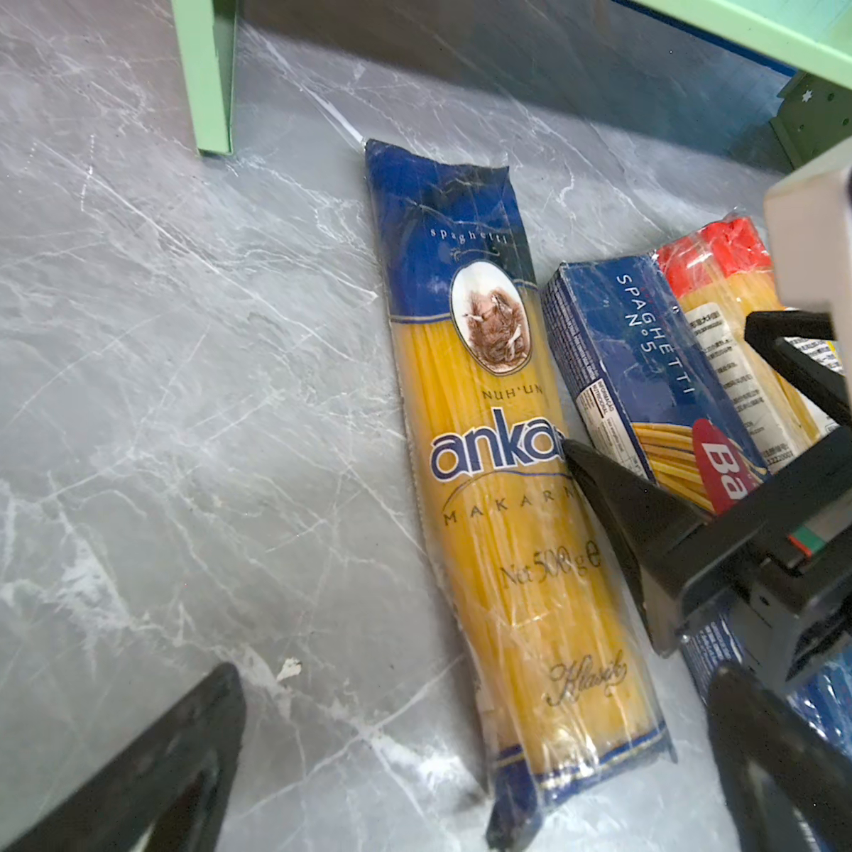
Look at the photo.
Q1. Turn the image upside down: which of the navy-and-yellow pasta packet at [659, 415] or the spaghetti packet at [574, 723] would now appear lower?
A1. the navy-and-yellow pasta packet

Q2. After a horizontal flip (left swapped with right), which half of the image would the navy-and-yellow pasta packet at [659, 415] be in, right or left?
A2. left

